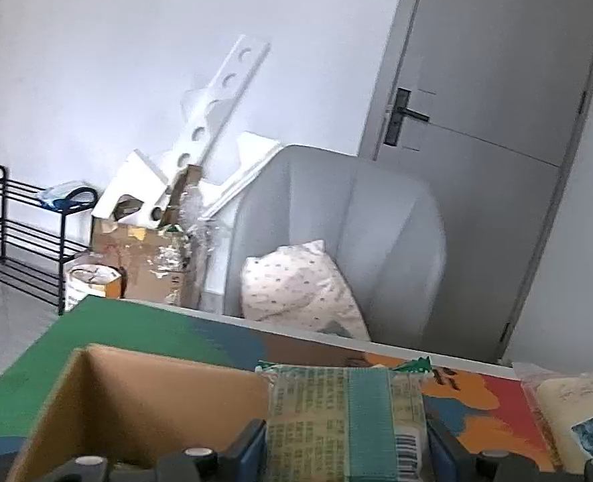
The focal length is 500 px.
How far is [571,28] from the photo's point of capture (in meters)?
1.715

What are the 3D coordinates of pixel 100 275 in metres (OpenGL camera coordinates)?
(-0.720, -0.107, -1.733)

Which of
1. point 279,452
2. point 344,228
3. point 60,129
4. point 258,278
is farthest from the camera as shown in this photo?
point 60,129

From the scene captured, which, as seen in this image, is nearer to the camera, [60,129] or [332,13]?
[332,13]

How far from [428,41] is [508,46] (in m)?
0.331

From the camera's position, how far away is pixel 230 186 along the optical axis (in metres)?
1.894

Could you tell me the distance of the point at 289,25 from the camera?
183.3cm

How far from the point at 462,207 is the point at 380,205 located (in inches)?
38.22

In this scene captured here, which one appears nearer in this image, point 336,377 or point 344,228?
point 336,377

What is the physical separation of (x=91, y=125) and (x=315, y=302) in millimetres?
1465

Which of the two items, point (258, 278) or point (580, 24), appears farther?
point (580, 24)

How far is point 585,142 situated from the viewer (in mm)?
1769

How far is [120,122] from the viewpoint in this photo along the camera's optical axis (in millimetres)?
1971

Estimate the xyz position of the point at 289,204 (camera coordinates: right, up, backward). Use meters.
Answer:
(-0.017, 0.083, -1.117)

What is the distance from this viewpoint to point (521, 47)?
176.6 centimetres

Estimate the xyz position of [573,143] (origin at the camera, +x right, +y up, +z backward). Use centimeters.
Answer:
(113.5, 44.2, -182.8)

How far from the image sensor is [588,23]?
1.698m

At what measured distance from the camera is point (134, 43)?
6.184 feet

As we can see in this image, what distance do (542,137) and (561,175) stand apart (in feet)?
0.599

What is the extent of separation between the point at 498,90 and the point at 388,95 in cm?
44.8

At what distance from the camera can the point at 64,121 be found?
78.25 inches

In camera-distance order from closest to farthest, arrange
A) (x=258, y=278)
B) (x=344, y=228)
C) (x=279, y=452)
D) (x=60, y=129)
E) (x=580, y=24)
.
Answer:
(x=279, y=452) < (x=258, y=278) < (x=344, y=228) < (x=580, y=24) < (x=60, y=129)

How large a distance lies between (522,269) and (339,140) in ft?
3.135
